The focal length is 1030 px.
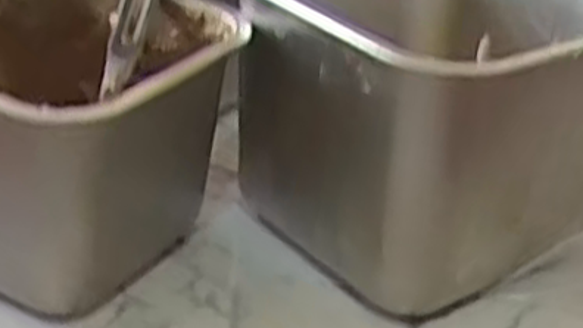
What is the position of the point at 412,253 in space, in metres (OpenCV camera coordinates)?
(0.044, 0.033, 0.374)

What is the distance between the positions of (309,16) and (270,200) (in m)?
0.100

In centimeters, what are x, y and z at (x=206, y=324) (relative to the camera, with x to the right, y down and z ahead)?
(-3.1, 5.9, 37.6)

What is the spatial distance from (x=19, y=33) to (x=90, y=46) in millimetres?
29

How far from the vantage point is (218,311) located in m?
0.384

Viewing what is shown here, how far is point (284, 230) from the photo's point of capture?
420 millimetres

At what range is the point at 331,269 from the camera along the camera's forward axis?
1.312ft

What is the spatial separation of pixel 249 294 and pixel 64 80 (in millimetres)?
123

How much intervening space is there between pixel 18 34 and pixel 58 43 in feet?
0.057

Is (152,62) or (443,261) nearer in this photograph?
(443,261)

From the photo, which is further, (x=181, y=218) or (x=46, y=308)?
(x=181, y=218)

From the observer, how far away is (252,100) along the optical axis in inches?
16.31

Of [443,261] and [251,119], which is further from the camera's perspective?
[251,119]

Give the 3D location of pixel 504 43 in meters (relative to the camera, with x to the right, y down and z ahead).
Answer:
(0.097, -0.055, 0.471)

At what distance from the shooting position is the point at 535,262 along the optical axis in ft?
1.279

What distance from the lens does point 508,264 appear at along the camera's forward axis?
0.387 m

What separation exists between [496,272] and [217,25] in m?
0.142

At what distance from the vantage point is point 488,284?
389 millimetres

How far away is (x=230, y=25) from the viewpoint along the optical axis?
0.393 metres

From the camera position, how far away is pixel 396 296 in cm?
38.2

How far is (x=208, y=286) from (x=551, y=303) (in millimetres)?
131
